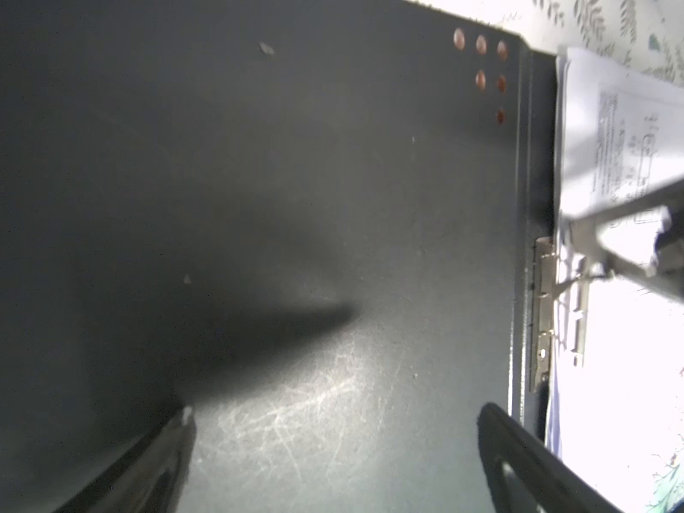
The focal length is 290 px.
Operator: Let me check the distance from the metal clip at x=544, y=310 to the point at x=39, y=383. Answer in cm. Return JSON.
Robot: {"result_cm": 24.5}
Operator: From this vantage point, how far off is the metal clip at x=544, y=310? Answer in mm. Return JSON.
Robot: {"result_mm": 189}
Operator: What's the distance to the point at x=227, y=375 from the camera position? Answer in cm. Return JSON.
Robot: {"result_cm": 10.5}
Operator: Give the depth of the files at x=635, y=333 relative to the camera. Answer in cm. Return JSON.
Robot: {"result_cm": 25.7}
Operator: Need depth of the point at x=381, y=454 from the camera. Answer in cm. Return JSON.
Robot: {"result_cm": 14.1}
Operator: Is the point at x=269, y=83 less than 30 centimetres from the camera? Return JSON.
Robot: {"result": true}
